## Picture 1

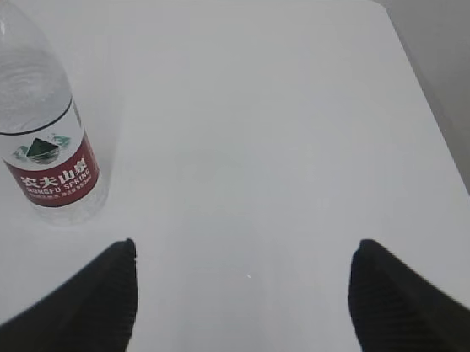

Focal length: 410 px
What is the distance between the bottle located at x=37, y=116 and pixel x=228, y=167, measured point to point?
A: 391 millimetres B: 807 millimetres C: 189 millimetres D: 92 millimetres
C
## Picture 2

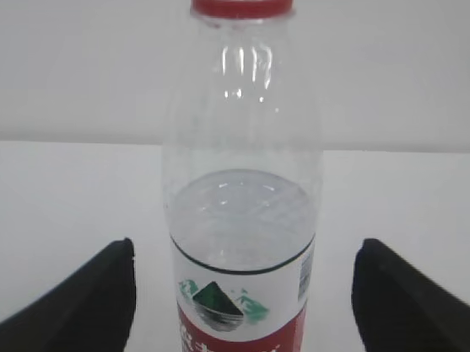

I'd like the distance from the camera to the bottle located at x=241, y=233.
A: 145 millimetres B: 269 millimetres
A
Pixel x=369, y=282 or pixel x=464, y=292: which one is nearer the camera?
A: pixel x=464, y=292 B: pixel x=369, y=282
B
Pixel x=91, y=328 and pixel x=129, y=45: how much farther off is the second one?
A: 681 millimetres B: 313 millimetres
B
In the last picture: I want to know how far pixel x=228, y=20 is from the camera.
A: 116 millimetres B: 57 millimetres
A
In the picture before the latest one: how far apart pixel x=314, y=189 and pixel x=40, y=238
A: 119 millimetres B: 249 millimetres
B
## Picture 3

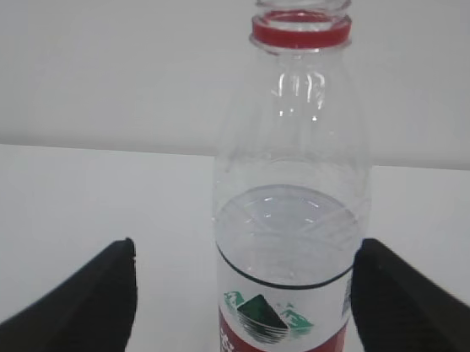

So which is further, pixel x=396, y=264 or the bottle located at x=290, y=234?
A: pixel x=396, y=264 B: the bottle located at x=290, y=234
B
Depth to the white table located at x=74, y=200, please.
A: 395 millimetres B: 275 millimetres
A
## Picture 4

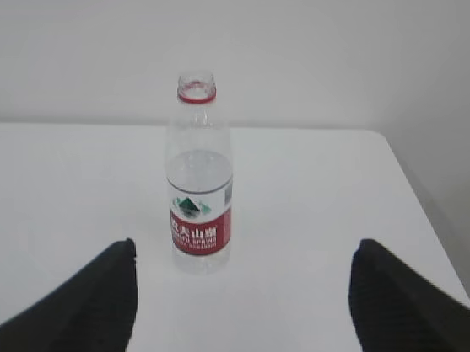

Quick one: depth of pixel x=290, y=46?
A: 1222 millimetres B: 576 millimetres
B
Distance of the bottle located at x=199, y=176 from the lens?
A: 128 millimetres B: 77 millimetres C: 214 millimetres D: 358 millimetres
D
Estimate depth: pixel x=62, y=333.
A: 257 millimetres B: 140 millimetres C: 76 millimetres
C
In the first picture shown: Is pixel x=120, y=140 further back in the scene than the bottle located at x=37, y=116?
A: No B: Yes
B
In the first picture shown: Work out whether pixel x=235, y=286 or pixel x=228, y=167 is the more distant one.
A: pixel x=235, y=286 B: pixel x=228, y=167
B
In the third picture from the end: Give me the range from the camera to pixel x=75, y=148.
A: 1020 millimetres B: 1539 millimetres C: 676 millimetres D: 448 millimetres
D
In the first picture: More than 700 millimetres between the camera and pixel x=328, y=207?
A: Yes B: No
B
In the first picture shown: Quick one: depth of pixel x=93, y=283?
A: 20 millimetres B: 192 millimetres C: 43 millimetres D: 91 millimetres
D
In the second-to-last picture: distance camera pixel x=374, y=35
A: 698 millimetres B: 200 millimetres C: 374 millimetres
C
